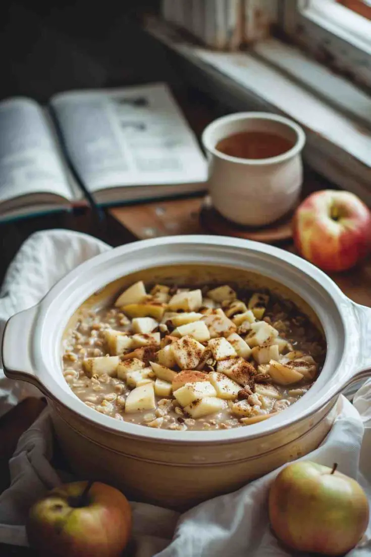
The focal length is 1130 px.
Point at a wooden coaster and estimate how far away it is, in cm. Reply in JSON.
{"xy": [242, 231], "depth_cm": 96.1}
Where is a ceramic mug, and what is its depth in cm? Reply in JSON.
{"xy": [254, 175], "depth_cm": 92.3}
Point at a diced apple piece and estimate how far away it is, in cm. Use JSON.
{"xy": [205, 406], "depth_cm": 76.3}
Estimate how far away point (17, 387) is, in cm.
84.9
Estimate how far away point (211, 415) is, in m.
0.767
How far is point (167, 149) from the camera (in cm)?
108.0
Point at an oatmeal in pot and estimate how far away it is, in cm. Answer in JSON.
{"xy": [192, 357], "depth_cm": 80.3}
